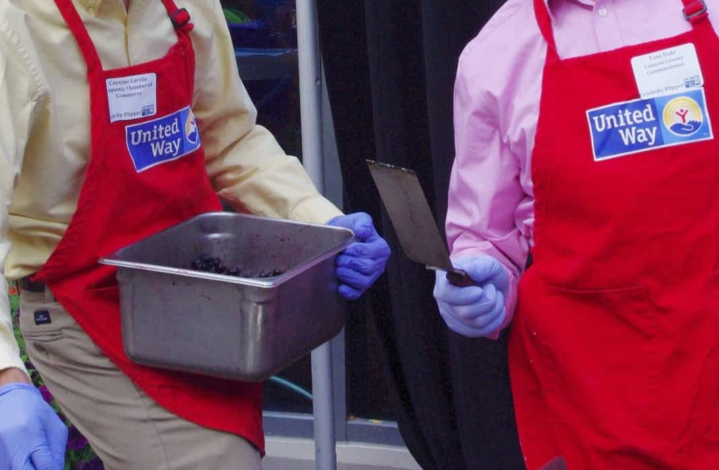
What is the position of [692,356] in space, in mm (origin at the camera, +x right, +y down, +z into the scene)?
(496, 182, 1951)

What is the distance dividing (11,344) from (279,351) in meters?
0.43

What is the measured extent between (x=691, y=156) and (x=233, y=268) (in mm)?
817

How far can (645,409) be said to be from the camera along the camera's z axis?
1992 mm

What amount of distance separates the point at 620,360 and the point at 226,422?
0.68 meters

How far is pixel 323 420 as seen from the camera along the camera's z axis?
128 inches

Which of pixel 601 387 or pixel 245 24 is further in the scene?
pixel 245 24

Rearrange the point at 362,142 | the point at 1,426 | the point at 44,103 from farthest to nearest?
the point at 362,142
the point at 44,103
the point at 1,426

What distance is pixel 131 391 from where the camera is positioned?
2.22 meters

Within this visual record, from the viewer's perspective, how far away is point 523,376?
2180 millimetres

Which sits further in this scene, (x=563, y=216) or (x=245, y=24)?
(x=245, y=24)

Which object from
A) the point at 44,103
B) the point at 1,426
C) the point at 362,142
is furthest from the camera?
the point at 362,142

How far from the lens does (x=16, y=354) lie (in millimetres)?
1842

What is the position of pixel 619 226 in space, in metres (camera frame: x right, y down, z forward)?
(0.39, -0.01, 1.96)

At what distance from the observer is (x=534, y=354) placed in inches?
84.4

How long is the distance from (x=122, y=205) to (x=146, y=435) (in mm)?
381

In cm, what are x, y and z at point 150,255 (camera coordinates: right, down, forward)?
(-35, 3, 221)

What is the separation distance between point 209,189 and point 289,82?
1568 mm

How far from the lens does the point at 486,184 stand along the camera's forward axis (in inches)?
85.6

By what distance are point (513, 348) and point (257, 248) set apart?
49 cm

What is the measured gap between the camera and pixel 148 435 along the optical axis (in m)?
2.22

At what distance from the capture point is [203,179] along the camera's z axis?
7.78 feet

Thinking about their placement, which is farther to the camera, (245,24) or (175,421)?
(245,24)
